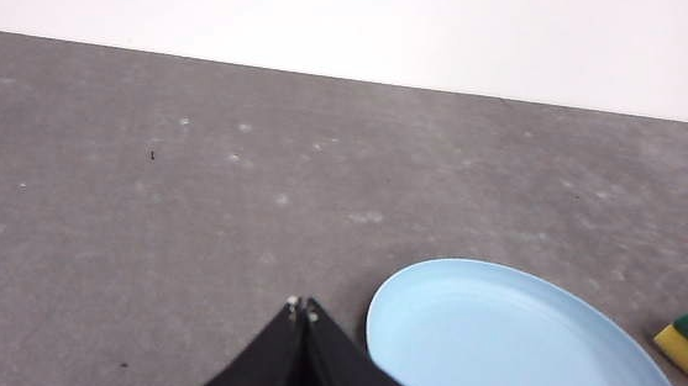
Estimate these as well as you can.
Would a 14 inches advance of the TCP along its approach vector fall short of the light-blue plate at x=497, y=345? no
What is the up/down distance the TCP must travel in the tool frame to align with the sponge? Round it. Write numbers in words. down by seven inches
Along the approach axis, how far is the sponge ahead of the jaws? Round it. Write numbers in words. ten inches
